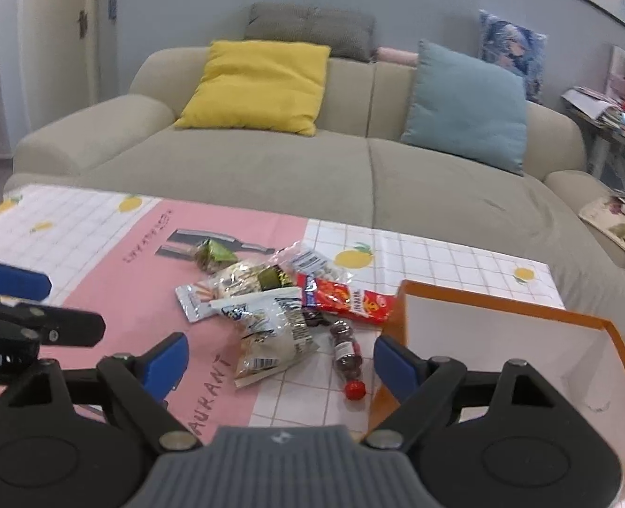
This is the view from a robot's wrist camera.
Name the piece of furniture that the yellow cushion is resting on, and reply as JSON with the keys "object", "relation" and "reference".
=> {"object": "yellow cushion", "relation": "on", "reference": "sofa"}
Tell me how far into the scene the red cap seen at (355, 390) sits, measured from the camera. Answer in a sentence.
=> It's about 13.2 in away.
Report the depth value at the orange box seen at (499, 310). Tell me briefly.
=> Maybe 12.9 in.
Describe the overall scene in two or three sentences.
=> A table with a pink and white grid-patterned cover holds a small pile of packaged items, a little bottle and an open box. Behind it is a beige sofa with several cushions against a grey-blue wall. Black gripper parts with blue pads are visible in the foreground.
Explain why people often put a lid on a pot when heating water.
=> A lid traps heat and steam, so the water boils faster and uses less energy.
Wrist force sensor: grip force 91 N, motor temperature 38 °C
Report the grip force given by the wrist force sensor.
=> The grip force is 91 N.
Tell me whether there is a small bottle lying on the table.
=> Yes, there is.
Give me the depth of the white bag seen at (269, 334). Answer in a sentence.
=> I'd say 13.3 in.
